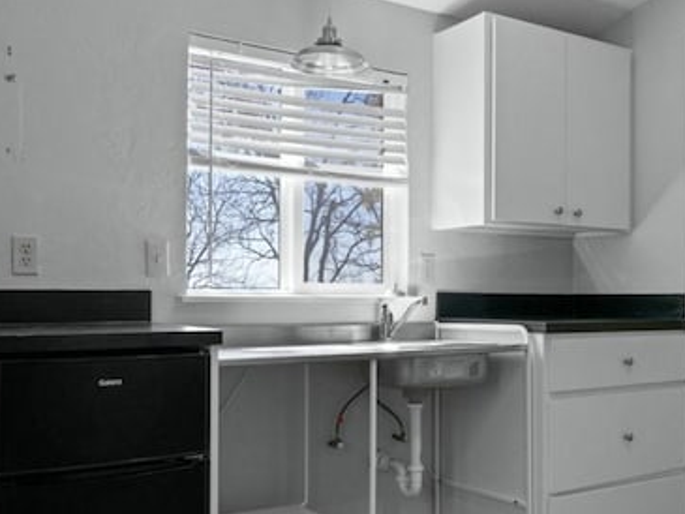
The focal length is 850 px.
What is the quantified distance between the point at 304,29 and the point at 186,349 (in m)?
1.42

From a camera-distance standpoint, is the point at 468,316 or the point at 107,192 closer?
the point at 107,192

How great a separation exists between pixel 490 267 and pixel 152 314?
4.61ft

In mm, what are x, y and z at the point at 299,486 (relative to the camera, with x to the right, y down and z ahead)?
(-150, 806, 2985)

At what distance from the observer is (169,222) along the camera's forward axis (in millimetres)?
2828

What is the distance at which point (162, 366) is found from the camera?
6.83ft

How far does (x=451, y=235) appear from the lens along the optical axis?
3374mm

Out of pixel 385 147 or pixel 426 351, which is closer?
pixel 426 351

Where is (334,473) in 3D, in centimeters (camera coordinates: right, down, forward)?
(-2, 72, 284)

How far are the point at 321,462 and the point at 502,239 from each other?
122 centimetres

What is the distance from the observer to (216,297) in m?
2.84

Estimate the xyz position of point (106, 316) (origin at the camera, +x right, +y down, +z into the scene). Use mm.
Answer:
(-715, 182, 2672)

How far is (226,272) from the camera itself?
3031 millimetres

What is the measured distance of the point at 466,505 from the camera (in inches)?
122

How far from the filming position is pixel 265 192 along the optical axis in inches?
123

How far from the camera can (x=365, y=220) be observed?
3309mm

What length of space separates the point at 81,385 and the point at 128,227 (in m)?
0.86

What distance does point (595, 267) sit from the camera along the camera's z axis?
11.9ft

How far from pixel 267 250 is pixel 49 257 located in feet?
2.54

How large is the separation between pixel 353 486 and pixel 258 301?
71cm

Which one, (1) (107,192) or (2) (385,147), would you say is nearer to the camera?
(1) (107,192)
